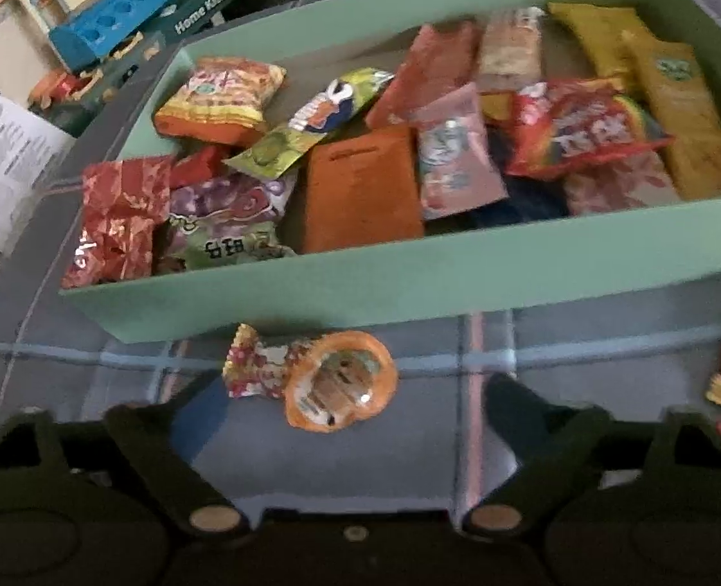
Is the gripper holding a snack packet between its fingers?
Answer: No, it's empty.
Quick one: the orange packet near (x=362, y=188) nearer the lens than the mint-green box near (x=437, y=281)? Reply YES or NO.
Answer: NO.
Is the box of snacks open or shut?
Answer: Open.
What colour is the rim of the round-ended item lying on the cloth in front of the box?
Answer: Orange.
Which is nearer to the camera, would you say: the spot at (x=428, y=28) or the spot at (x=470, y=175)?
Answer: The spot at (x=470, y=175).
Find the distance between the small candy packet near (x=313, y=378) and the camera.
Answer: 19.3 centimetres.
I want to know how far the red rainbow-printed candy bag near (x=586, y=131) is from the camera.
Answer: 19.8 centimetres.
